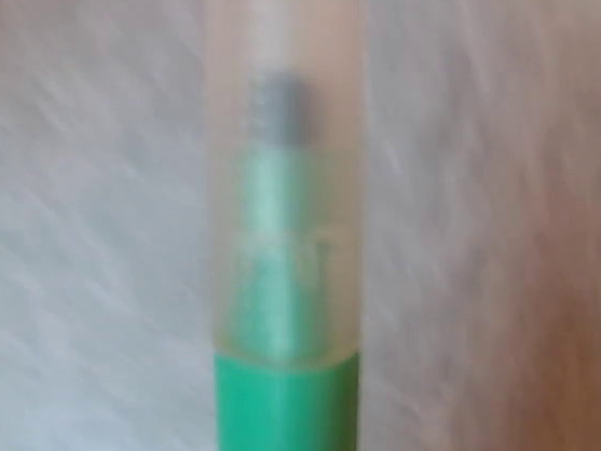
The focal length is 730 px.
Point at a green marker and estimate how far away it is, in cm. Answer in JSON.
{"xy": [282, 38], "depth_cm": 14.0}
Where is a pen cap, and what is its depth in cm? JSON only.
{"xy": [305, 107], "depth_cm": 6.4}
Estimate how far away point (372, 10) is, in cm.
14.1
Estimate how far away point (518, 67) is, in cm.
13.2
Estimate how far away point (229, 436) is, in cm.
7.1
